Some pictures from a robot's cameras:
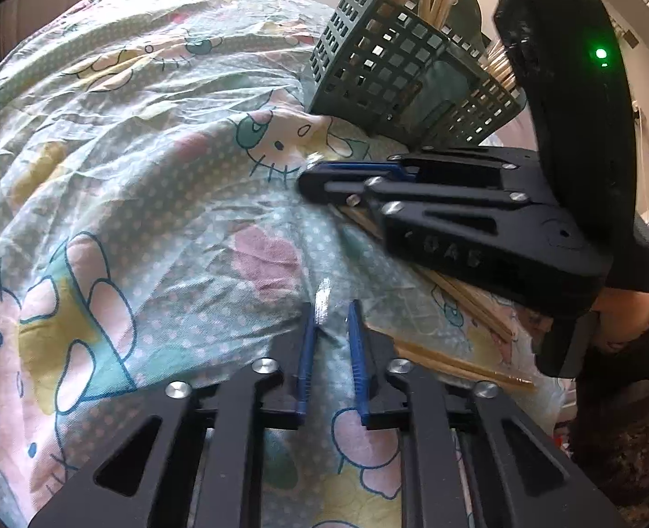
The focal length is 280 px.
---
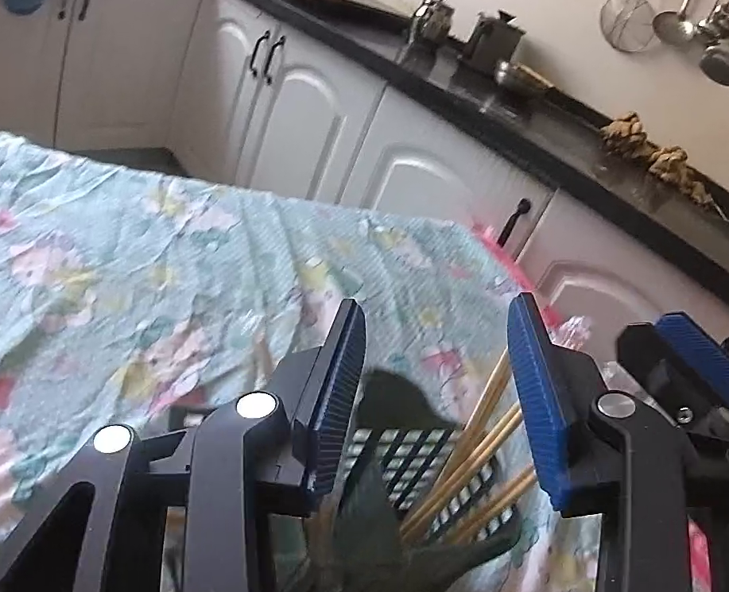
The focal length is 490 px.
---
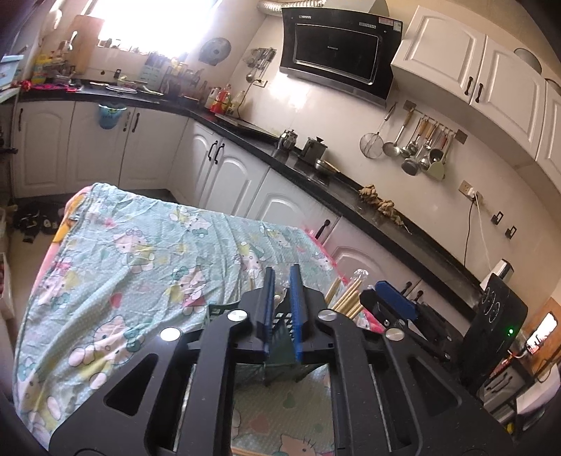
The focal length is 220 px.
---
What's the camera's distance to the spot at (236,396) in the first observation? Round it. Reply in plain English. It's 3 inches away.
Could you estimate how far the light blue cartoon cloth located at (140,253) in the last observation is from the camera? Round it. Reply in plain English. Around 14 inches.
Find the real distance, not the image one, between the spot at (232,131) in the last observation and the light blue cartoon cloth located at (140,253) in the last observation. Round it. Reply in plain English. That's roughly 36 inches.
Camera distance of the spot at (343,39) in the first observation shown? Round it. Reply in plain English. About 6 inches from the camera.
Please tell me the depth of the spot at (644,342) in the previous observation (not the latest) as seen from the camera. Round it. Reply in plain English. Depth: 6 inches.
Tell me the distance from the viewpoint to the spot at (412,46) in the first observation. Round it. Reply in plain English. 6 inches or so.
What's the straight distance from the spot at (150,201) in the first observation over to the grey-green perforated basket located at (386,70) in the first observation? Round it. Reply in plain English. Approximately 7 inches.
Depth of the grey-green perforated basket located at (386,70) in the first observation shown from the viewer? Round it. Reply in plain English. I'd say 6 inches.
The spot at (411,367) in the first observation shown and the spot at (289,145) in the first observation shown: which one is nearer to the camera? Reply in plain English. Pretty sure it's the spot at (411,367) in the first observation shown.
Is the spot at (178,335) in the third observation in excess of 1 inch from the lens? yes
